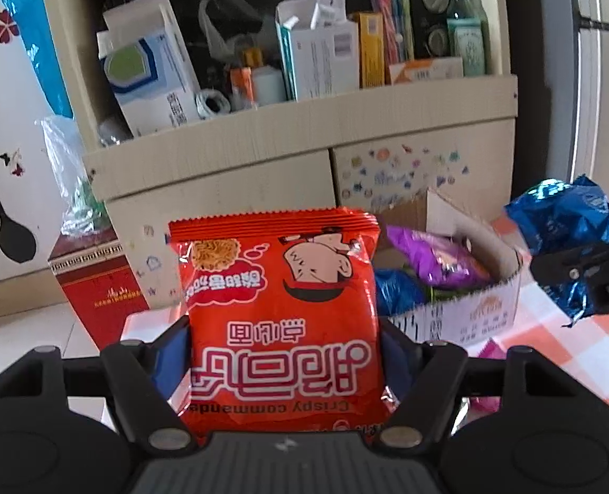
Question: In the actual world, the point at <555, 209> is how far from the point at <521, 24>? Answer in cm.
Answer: 45.0

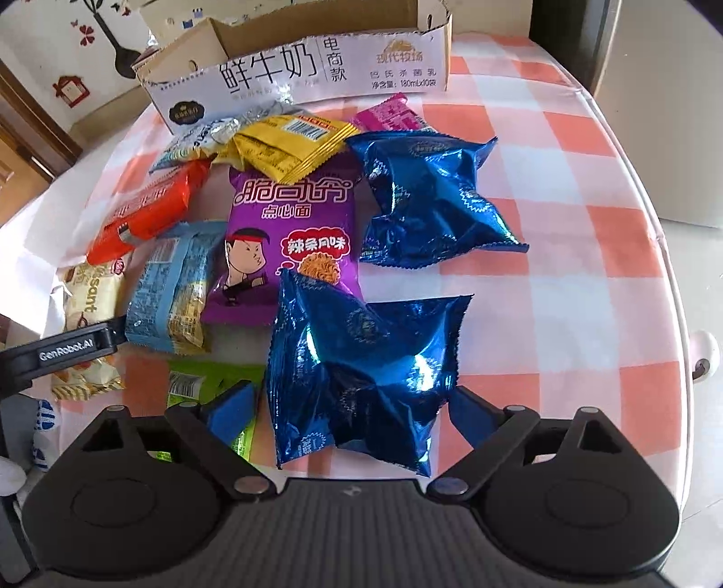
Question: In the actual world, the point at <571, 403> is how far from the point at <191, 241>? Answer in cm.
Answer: 24.1

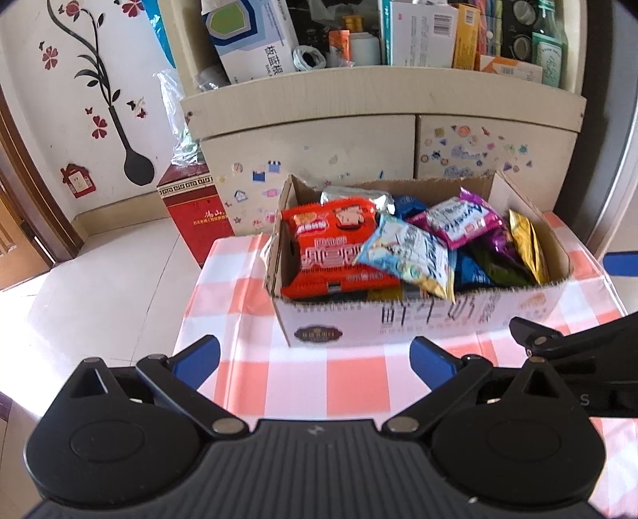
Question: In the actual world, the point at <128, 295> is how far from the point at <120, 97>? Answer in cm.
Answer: 61.4

